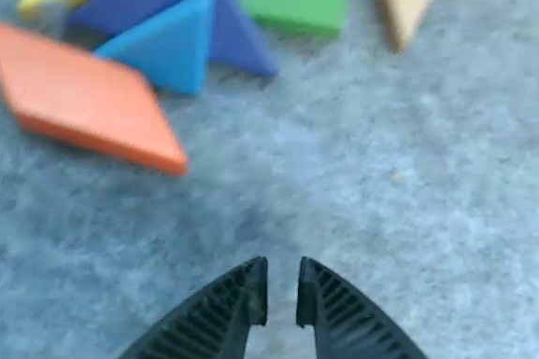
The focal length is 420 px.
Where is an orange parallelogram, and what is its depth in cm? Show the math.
Pixel: (84, 99)
Endpoints: (70, 142), (98, 59)
Size in pixels = √((98 - 70)² + (142 - 59)²) = 88 px
Real size ≈ 2.5 cm
Depth = focal length · real size / size in pixels = 420 · 2.5 / 88 = 11.9 cm
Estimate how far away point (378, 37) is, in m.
0.15
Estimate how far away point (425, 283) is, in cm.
14.0
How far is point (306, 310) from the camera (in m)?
0.11
